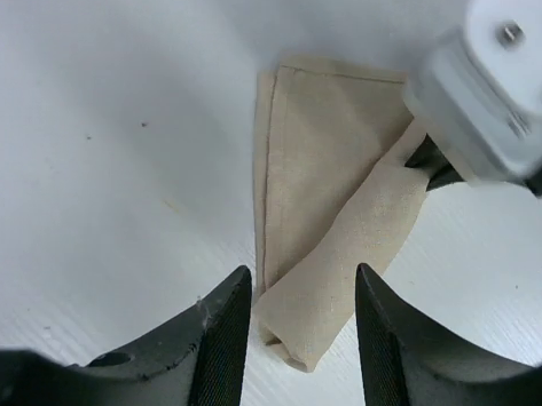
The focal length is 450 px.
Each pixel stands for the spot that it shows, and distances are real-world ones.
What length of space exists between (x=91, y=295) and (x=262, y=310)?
0.09 metres

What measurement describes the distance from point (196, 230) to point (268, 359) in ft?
0.28

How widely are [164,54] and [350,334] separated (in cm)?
20.0

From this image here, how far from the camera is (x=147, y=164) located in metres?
0.25

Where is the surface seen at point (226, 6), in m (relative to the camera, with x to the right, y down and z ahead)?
(-0.027, -0.118, 0.275)

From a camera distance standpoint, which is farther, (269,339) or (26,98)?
(269,339)

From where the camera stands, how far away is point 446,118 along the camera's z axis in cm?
11.7

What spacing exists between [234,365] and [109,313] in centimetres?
14.5

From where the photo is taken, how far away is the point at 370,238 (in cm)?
26.9

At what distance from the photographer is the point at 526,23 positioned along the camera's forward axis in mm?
105

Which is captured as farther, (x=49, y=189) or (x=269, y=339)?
(x=269, y=339)

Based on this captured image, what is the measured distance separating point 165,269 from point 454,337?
18.6 centimetres

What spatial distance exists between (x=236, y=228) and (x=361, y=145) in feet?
0.33

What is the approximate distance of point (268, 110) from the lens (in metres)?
0.28

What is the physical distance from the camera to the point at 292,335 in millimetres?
256

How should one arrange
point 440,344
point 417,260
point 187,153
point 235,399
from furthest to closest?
1. point 417,260
2. point 187,153
3. point 235,399
4. point 440,344

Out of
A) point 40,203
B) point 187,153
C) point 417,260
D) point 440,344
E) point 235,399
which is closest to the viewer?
point 440,344

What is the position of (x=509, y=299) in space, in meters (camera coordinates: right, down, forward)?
(0.181, 0.073, 0.325)

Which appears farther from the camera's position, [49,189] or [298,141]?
[298,141]

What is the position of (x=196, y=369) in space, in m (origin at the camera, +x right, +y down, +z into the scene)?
(-0.013, 0.029, 0.077)

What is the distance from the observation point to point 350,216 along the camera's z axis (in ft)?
0.90

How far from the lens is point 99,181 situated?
24.2 centimetres

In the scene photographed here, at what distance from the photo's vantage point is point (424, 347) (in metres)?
0.08
